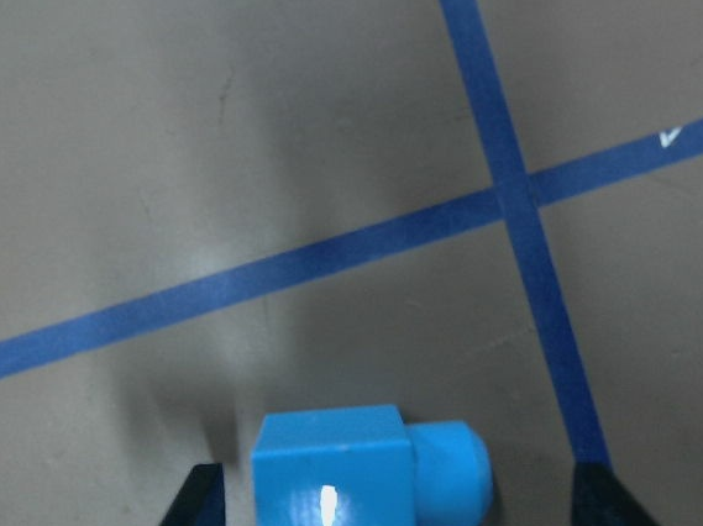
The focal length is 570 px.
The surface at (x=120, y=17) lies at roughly 15.8 cm from the camera.
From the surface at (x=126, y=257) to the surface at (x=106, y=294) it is 1.2 cm.
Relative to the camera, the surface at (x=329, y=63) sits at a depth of 16.0 cm.
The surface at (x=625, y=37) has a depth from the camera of 16.1 cm.
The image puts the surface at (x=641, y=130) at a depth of 16.3 cm.
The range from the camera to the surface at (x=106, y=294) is 16.1 cm.
